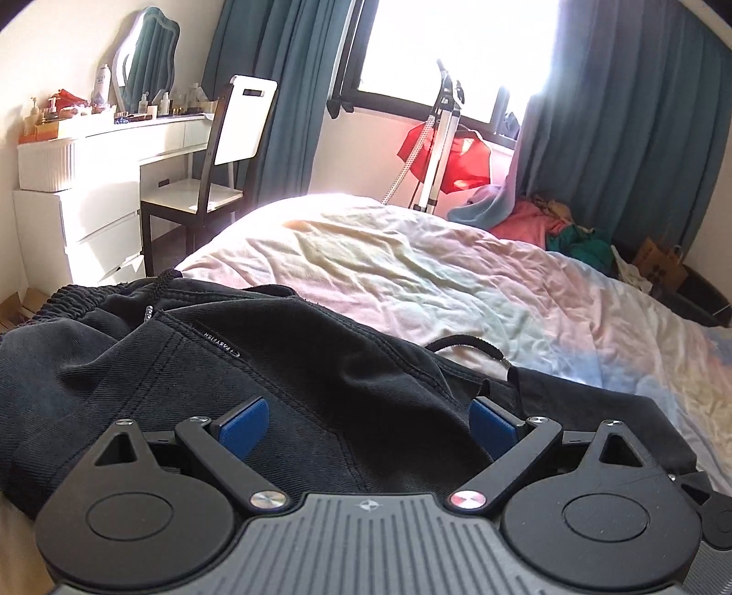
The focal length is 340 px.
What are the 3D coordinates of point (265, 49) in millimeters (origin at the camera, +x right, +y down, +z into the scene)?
(-565, -1466, 1360)

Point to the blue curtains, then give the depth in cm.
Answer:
[617,137], 123.0 cm

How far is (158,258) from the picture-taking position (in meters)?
1.639

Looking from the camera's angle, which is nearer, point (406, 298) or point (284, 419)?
point (284, 419)

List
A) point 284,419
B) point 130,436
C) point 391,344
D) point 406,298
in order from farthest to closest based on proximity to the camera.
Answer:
point 406,298 > point 391,344 > point 284,419 > point 130,436

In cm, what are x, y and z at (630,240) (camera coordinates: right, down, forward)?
(148.3, -44.6, 148.6)

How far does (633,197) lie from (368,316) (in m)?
1.885

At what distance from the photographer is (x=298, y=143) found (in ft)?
5.184

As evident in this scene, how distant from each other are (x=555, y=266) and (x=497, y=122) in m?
1.319

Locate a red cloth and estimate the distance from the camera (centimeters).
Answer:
(466,162), 128.7 centimeters

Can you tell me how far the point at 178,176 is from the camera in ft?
5.288

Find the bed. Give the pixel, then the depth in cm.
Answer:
[411,275], 49.3 cm

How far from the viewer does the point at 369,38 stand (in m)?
1.410

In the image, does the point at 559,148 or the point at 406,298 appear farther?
the point at 559,148

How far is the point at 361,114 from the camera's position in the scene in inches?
60.91

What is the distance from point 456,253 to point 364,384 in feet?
1.393

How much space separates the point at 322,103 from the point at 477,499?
73.15 inches

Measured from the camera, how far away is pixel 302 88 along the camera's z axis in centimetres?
142.9

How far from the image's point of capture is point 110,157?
2.527 feet

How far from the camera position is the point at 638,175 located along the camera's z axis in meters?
1.308

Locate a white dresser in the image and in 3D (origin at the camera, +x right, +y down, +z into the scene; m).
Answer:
(92, 183), at (-0.862, -0.424, 0.736)
